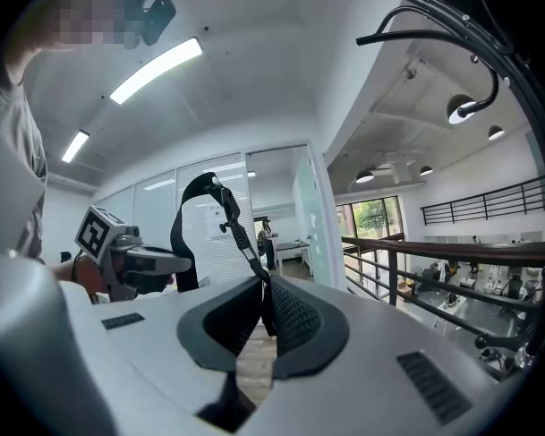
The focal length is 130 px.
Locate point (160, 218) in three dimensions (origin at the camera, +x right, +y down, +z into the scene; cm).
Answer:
(-166.4, 1.5, 166.7)

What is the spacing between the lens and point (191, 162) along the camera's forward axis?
165.6cm

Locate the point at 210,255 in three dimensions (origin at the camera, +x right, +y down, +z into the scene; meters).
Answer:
(-0.765, 0.474, 1.568)

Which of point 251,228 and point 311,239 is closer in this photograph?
point 251,228

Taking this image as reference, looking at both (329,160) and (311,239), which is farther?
(311,239)

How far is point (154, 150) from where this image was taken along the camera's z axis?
171.4 centimetres

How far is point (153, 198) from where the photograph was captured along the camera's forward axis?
5.544ft

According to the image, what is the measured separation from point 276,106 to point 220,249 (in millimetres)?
2181

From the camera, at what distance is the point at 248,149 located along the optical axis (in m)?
1.65

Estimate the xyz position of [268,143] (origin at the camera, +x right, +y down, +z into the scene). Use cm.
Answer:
(-5.5, -98.7, 165.2)

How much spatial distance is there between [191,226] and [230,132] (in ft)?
4.62

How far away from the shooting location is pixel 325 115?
4.325ft

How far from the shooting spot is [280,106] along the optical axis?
5.467ft

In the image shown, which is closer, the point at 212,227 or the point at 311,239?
the point at 212,227

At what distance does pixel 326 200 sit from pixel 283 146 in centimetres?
89.0

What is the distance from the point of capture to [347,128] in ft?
3.57

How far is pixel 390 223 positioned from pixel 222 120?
20.180ft

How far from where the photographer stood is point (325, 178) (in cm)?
157.0

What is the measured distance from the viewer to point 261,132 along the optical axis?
65.65 inches

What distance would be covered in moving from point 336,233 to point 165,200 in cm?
238.6

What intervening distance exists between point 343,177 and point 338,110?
2.88 m
